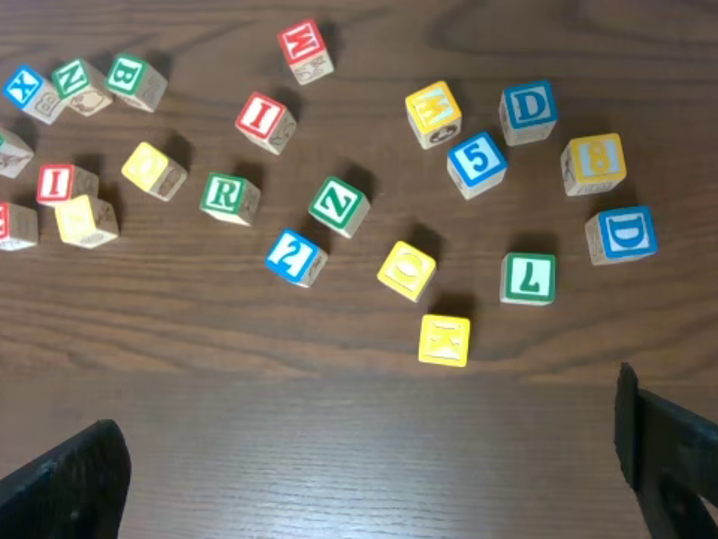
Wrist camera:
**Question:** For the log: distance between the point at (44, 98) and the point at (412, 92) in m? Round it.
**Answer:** About 0.30 m

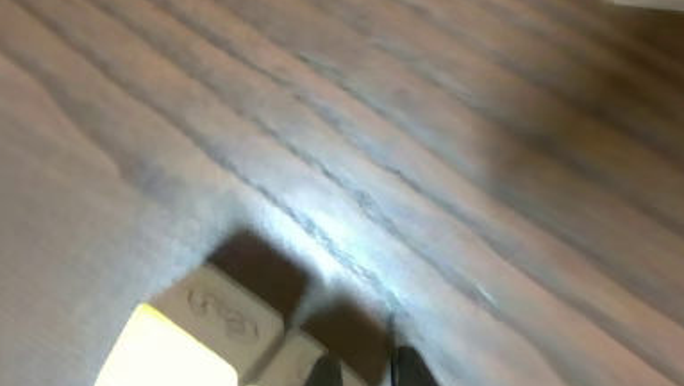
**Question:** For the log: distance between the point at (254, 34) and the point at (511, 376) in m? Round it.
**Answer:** About 0.11 m

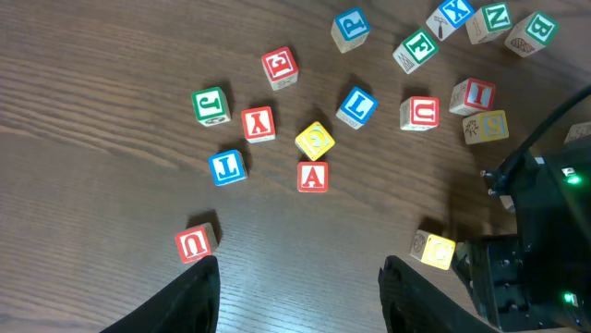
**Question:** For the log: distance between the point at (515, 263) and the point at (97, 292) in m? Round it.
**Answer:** About 0.40 m

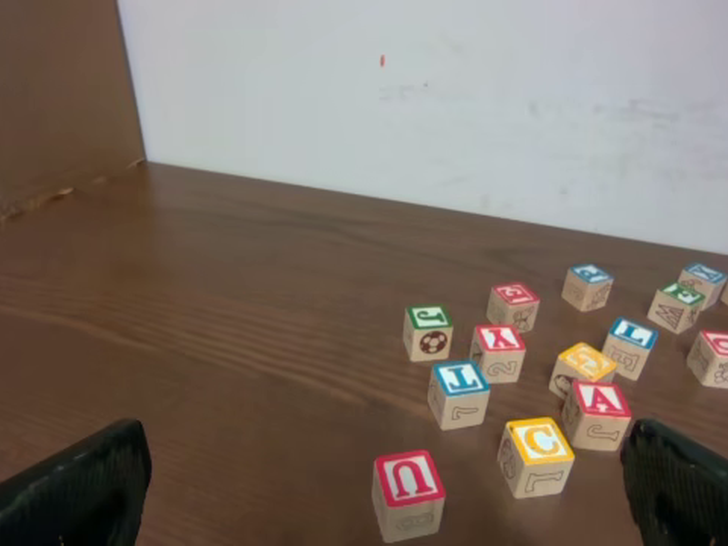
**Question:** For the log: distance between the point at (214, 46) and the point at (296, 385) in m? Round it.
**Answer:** About 0.48 m

